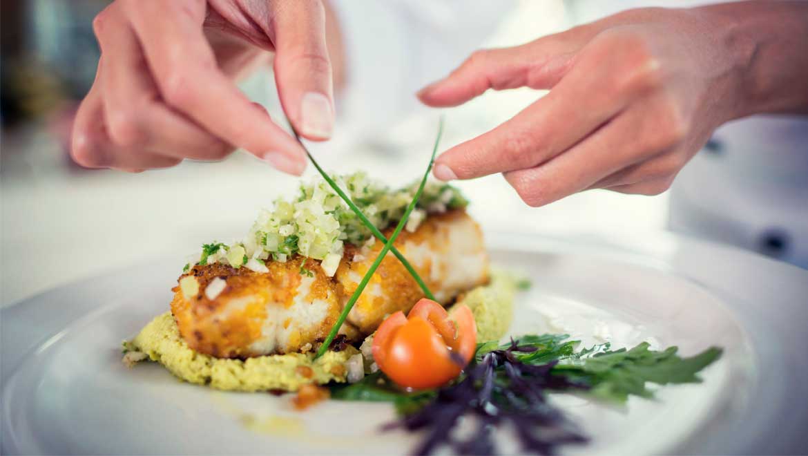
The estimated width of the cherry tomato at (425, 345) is 33 mm.
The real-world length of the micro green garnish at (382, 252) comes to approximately 89 mm.
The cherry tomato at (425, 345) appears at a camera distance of 223 mm.
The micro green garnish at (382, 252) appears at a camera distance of 246 mm.
